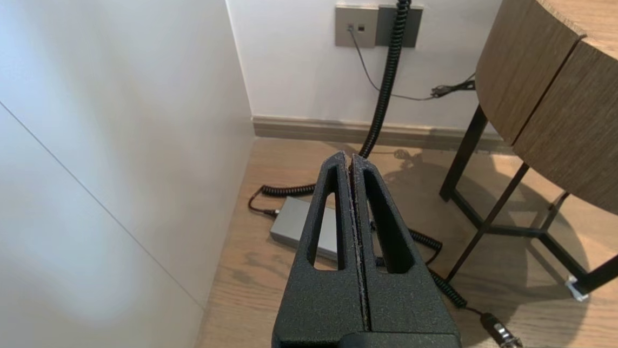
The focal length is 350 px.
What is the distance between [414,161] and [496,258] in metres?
0.310

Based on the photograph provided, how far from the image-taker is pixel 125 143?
0.441 m

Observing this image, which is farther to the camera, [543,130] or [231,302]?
[231,302]

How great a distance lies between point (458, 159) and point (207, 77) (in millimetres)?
535

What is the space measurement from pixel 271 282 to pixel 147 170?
38.2 cm

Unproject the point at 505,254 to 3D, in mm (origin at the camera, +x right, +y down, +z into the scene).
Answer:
(437, 179, 762)

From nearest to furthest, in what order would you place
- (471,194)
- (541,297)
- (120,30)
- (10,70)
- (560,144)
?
1. (10,70)
2. (560,144)
3. (120,30)
4. (541,297)
5. (471,194)

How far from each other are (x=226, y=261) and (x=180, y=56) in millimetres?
448

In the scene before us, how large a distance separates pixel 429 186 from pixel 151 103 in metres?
0.663

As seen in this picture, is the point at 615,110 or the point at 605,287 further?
the point at 605,287

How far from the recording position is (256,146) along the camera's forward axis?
997 millimetres

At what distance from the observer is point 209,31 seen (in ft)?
2.126

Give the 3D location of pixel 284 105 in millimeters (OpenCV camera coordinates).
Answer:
(-65, -178, 923)

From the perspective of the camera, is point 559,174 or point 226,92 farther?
point 226,92

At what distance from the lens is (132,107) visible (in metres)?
0.447

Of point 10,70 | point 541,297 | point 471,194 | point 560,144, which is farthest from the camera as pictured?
point 471,194

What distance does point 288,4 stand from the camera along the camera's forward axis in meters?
0.697

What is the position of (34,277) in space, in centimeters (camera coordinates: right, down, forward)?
(-25.0, 9.5, 32.5)

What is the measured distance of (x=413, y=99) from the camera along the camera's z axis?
844 mm

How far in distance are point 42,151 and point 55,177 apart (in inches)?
1.13

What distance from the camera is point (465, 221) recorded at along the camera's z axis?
0.814 metres

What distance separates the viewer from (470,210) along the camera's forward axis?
73.9 centimetres

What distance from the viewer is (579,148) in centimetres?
34.3
